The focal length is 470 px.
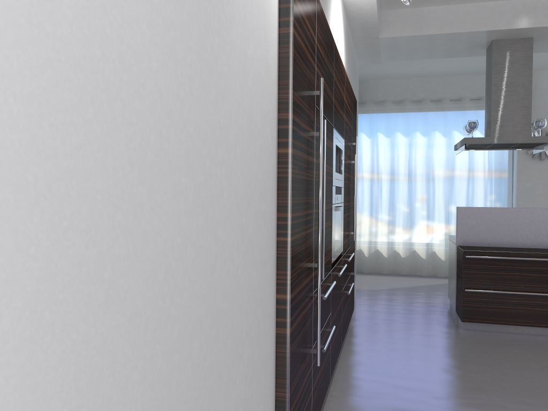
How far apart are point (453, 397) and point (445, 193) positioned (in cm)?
540

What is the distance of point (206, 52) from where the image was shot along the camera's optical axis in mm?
1208

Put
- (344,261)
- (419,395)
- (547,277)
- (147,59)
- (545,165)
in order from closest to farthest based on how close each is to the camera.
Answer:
1. (147,59)
2. (419,395)
3. (344,261)
4. (547,277)
5. (545,165)

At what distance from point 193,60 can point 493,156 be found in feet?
26.3

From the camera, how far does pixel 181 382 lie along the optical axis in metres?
1.09

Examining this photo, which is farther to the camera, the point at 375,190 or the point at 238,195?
the point at 375,190

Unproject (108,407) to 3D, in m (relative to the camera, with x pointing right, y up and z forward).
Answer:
(-0.28, -0.34, 0.81)

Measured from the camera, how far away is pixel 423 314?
567 centimetres

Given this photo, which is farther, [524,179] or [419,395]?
[524,179]

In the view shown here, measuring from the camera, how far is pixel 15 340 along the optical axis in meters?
0.61

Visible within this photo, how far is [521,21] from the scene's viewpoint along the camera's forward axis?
500cm

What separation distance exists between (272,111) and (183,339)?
1057mm

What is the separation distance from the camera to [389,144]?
8.44m

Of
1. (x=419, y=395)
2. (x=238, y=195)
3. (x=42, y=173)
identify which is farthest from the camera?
(x=419, y=395)

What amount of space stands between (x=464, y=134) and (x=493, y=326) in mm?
4114

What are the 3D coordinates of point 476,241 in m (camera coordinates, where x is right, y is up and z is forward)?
(2.30, -0.41, 5.41)

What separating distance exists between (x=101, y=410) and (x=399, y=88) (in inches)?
333

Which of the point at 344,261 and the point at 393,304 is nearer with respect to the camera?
the point at 344,261

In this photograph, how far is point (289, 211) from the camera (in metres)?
1.96

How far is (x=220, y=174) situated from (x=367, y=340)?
3.77m

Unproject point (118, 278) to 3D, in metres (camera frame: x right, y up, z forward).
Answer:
(-0.27, -0.13, 0.83)

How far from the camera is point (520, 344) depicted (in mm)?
4582

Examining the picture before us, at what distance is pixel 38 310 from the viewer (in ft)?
2.11
